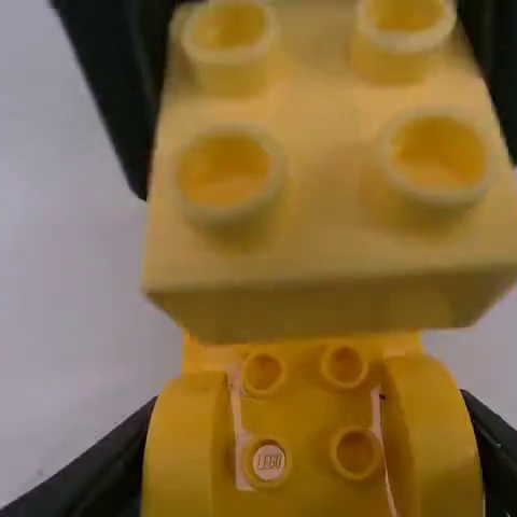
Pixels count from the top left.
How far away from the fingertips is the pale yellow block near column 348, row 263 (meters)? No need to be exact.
~0.07 meters
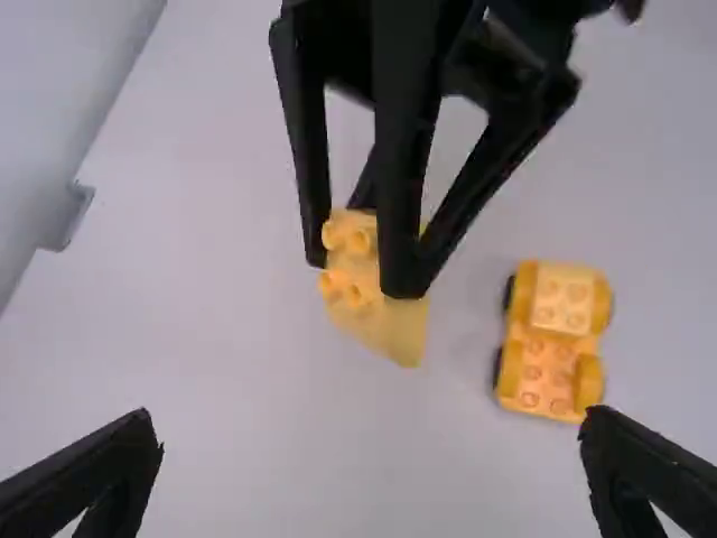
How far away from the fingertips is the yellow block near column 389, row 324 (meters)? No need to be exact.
~0.04 meters
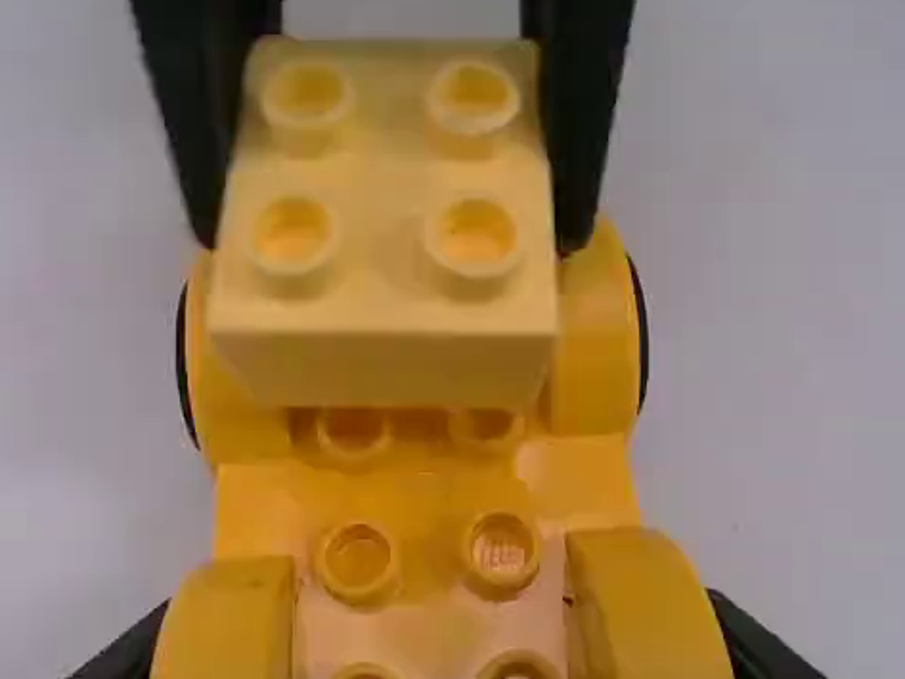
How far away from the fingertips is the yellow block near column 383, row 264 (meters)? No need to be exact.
~0.05 meters
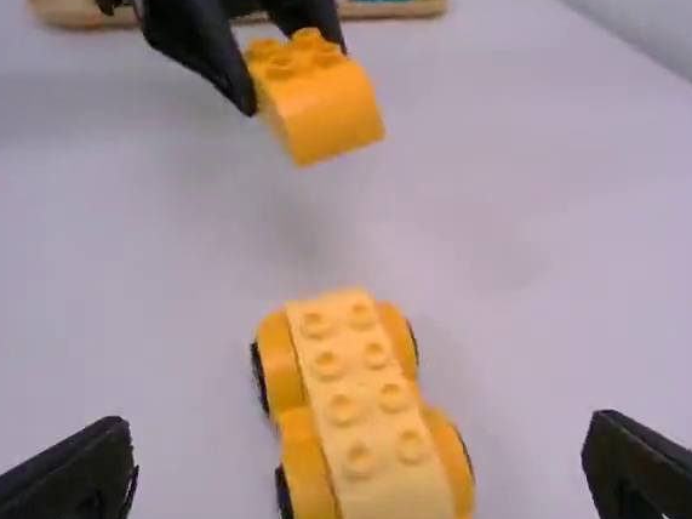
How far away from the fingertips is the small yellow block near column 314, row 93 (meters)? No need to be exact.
~0.10 meters
